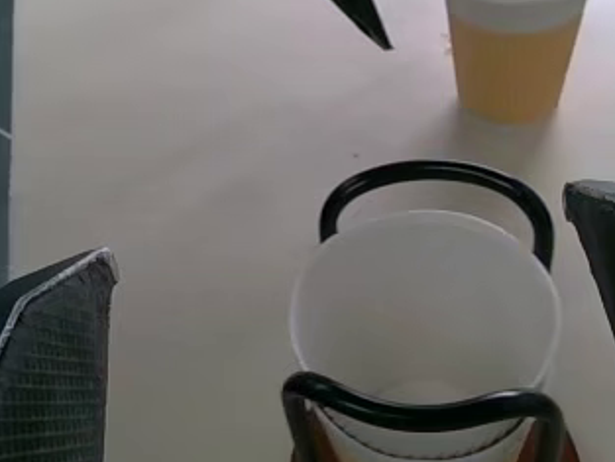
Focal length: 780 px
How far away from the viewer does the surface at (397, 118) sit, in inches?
16.5 in.
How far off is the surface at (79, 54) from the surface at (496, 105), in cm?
25.9 cm.
